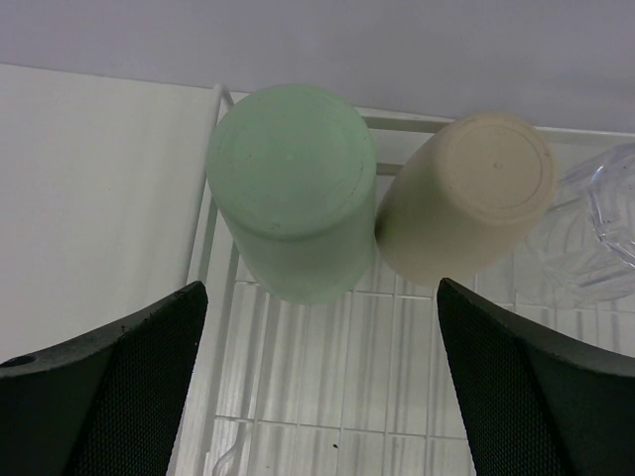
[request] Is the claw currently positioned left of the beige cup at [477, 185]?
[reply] Yes.
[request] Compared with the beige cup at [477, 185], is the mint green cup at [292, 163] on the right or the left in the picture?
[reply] Left.
